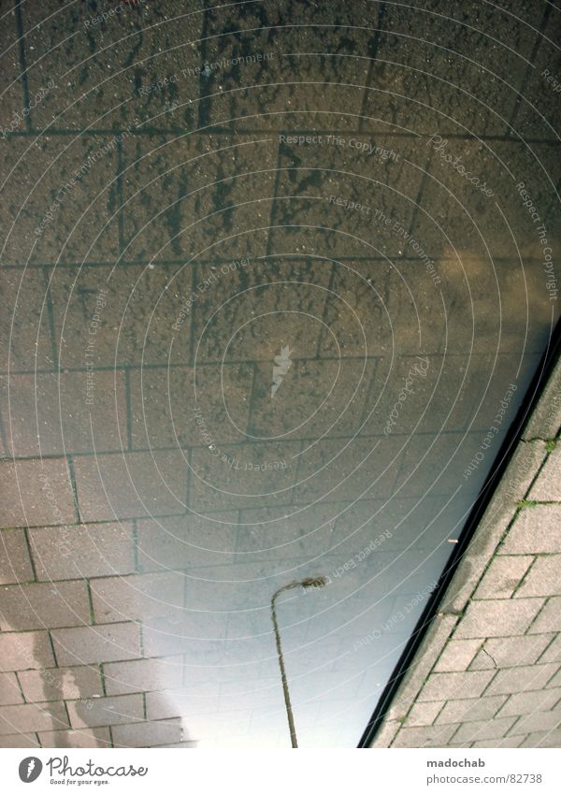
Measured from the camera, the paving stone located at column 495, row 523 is 2.26 m away.
